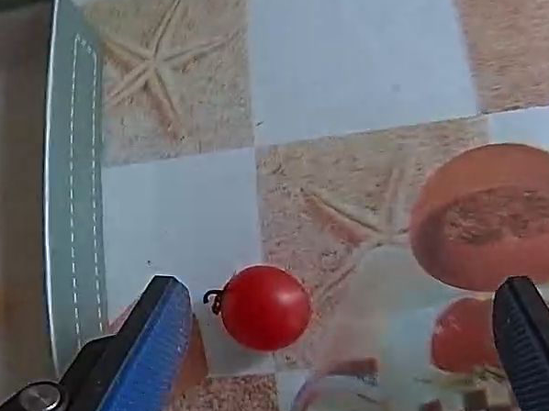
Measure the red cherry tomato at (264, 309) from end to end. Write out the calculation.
True span ≈ 2.3 cm
Opposite edges: (239, 271), (290, 346)
Span in pixels = √((290 − 239)² + (346 − 271)²) = 91 px
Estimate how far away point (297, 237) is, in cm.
15.3
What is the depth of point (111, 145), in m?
0.166
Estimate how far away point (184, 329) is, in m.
0.110
